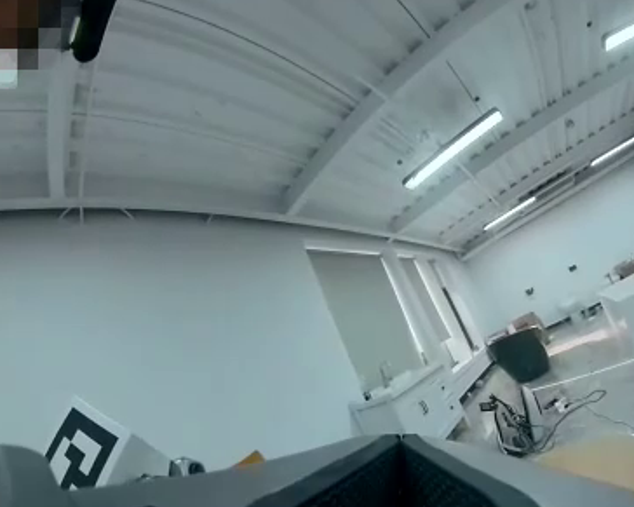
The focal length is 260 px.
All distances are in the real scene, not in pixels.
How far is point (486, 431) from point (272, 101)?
3.393 metres

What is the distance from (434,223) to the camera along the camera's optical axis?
458.2 cm

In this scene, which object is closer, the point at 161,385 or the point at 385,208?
the point at 161,385

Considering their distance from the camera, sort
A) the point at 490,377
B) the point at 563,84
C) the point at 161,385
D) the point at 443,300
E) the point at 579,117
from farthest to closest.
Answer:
the point at 443,300, the point at 490,377, the point at 579,117, the point at 563,84, the point at 161,385

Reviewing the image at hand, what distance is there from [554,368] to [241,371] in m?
3.463

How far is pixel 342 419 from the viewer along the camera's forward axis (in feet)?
6.568

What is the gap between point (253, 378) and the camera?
190.2 centimetres

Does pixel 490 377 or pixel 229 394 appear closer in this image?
pixel 229 394

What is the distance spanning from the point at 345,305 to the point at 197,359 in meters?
1.771

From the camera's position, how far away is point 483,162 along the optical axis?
3001 millimetres

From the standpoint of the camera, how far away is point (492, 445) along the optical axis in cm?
146.4

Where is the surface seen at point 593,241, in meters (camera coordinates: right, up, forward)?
(4.986, 0.518, 3.204)

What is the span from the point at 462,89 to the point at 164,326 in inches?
123.12

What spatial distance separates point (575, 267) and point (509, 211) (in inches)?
68.86

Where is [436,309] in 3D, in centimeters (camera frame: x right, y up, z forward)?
(207.9, -95.6, 423.1)

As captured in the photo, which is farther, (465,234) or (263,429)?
(465,234)

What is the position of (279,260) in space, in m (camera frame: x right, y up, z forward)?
(-0.381, -0.067, 2.776)

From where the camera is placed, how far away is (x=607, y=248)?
2.980m

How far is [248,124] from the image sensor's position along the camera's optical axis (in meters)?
2.034

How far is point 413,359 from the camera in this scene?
10.413ft

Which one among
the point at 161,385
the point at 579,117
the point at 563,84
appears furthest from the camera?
the point at 579,117

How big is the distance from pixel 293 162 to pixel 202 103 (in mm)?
972

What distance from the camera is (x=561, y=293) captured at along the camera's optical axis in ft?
11.789
